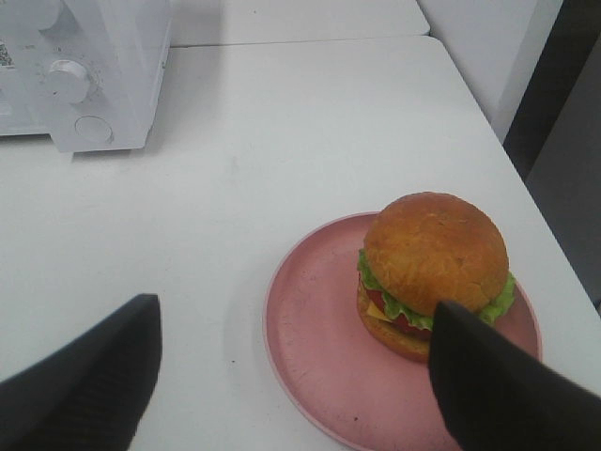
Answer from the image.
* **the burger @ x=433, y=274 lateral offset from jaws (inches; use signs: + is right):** 3.5
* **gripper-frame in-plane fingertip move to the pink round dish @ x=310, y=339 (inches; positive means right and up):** (0.5, -6.0)
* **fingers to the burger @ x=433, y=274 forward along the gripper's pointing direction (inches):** 6.7
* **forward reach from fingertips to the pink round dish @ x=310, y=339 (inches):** 8.0
